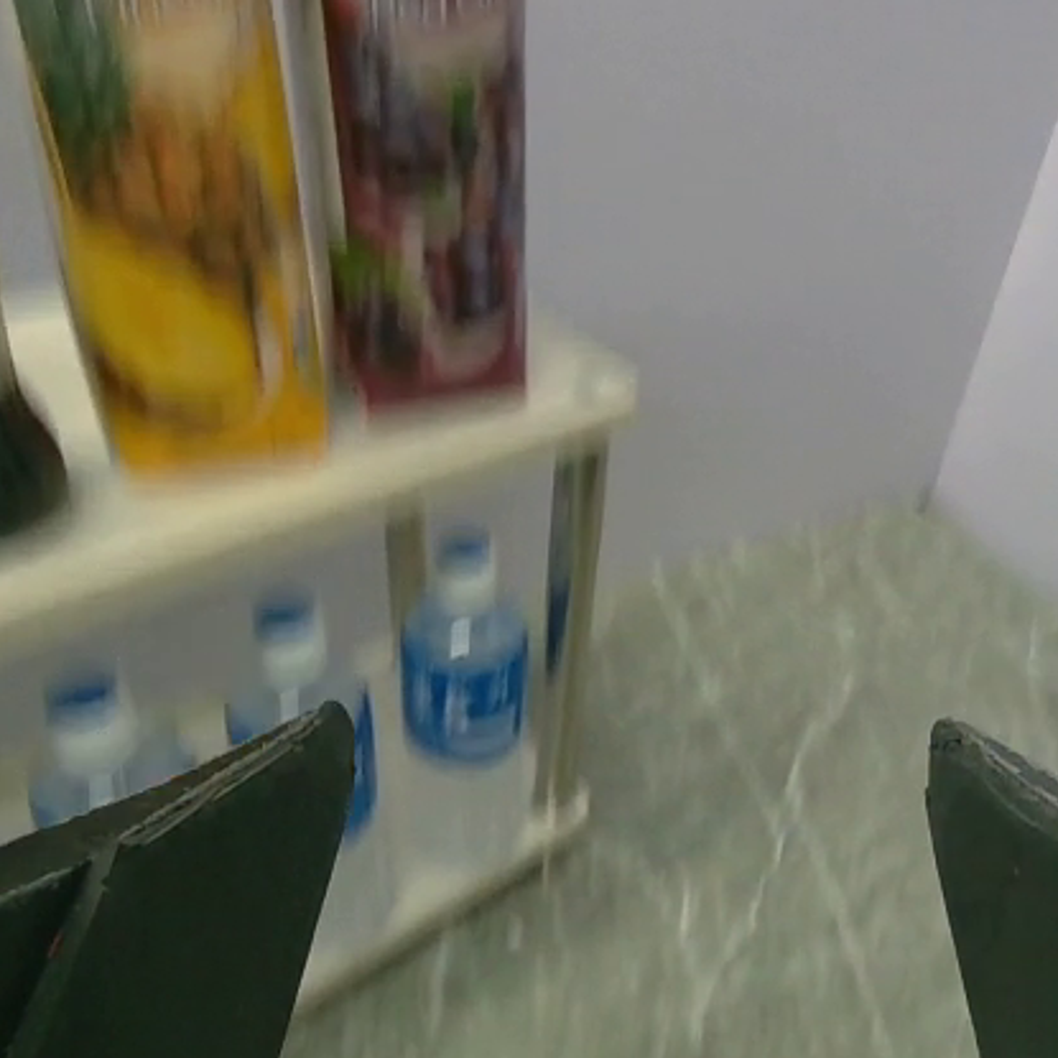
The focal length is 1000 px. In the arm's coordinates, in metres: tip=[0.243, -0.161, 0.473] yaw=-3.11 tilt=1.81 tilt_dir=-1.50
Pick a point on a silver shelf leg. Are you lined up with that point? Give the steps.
Silver shelf leg: pixel (582, 478)
Where the gripper would land if it went straight down: below the picture
Offset right in the picture ≈ -0.026 m
Offset up in the picture ≈ 0.294 m
Picture right, in the arm's axes = (cos(yaw), sin(yaw)) = (cos(-3.11), sin(-3.11)) = (-1.000, -0.032)
Picture up, in the arm's axes = (-sin(yaw), cos(yaw)) = (0.032, -1.000)
Move = offset right × picture right + offset up × picture up = -0.026 × (-1.000, -0.032) + 0.294 × (0.032, -1.000) = (0.035, -0.293) m
Goal = tip + move = (0.243, -0.161) + (0.035, -0.293) = (0.278, -0.454) m
Distance to move = √(0.035² + (-0.293)²) = 0.295 m
Lined up (within 0.02 m)? 0.295 ≥ 0.02, so no
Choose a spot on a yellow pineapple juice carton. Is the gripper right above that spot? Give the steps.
Yellow pineapple juice carton: pixel (161, 103)
Where the gripper would land if it went straight down: below the picture
Offset right in the picture ≈ -0.145 m
Offset up in the picture ≈ 0.191 m
Picture right, in the arm's axes = (cos(yaw), sin(yaw)) = (cos(-3.11), sin(-3.11)) = (-1.000, -0.032)
Picture up, in the arm's axes = (-sin(yaw), cos(yaw)) = (0.032, -1.000)
Move = offset right × picture right + offset up × picture up = -0.145 × (-1.000, -0.032) + 0.191 × (0.032, -1.000) = (0.151, -0.186) m
Goal = tip + move = (0.243, -0.161) + (0.151, -0.186) = (0.394, -0.347) m
Distance to move = √(0.151² + (-0.186)²) = 0.240 m
Lined up (within 0.02 m)? 0.240 ≥ 0.02, so no
